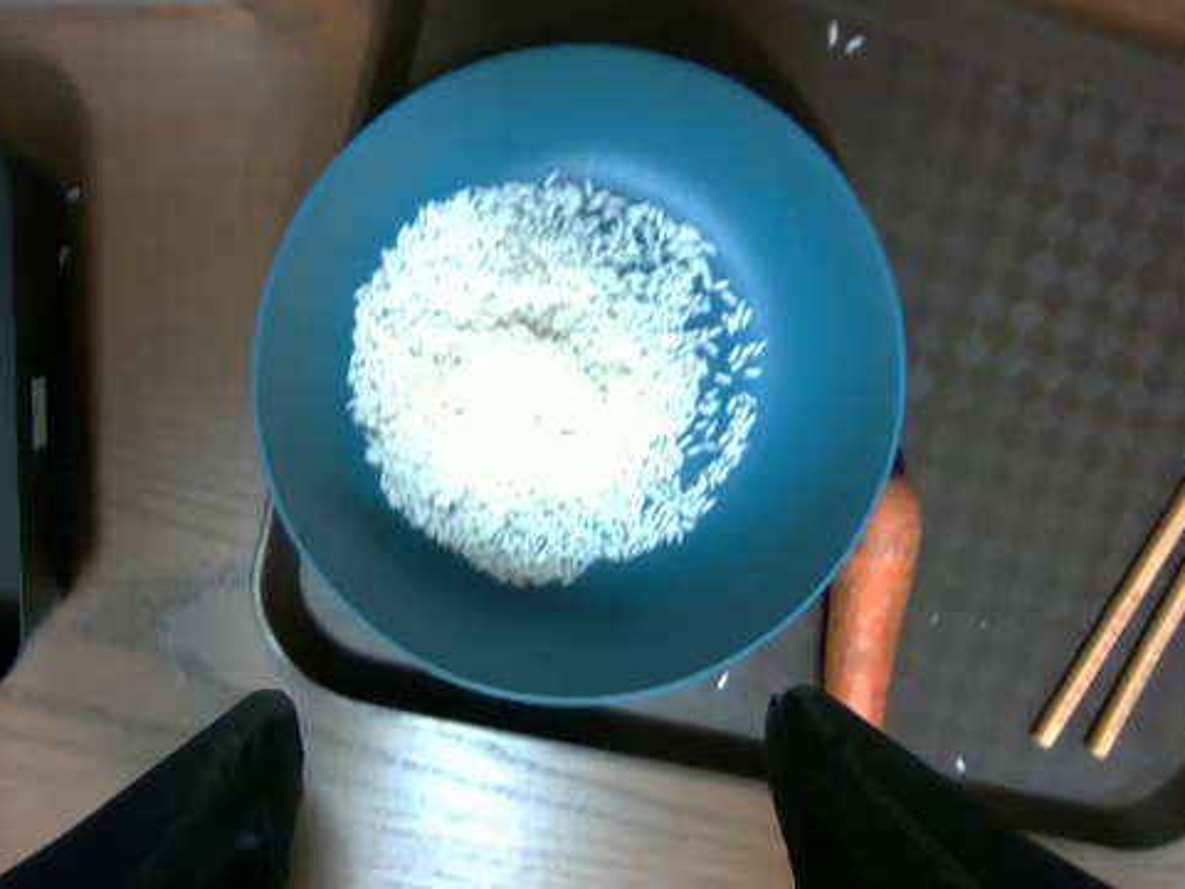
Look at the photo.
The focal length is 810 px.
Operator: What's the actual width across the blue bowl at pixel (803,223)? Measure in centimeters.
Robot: ~20.7 centimetres.
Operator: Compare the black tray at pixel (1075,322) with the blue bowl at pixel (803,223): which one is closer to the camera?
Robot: The blue bowl.
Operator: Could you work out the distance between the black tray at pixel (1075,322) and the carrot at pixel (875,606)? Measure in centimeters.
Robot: ~13.7 centimetres.
